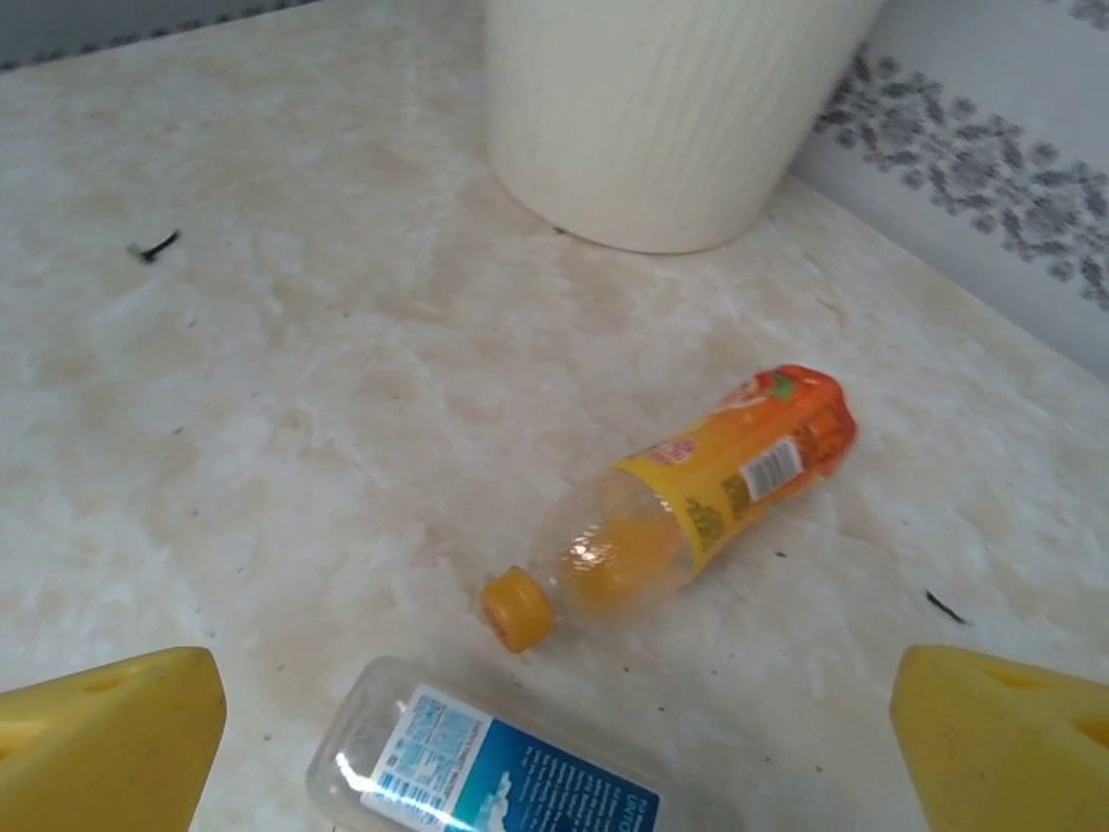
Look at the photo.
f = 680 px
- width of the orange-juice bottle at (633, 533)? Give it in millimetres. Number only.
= 56
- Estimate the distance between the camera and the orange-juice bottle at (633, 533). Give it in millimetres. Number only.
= 282
